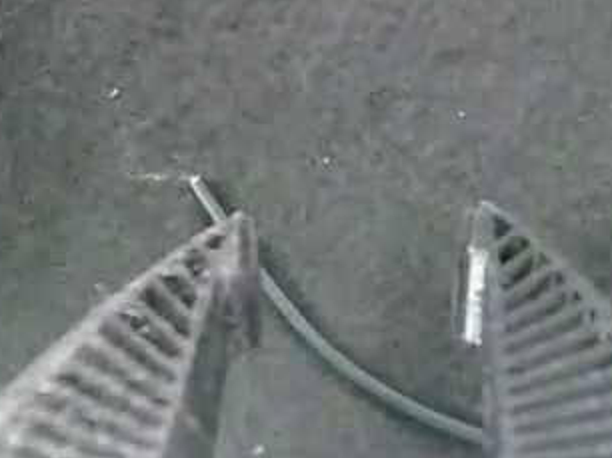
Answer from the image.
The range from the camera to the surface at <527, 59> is 0.167 metres.
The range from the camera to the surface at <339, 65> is 0.167 metres.
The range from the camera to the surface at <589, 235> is 0.163 metres.
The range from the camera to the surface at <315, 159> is 0.165 metres.
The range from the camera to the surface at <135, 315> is 0.109 metres.
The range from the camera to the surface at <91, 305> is 0.163 metres.
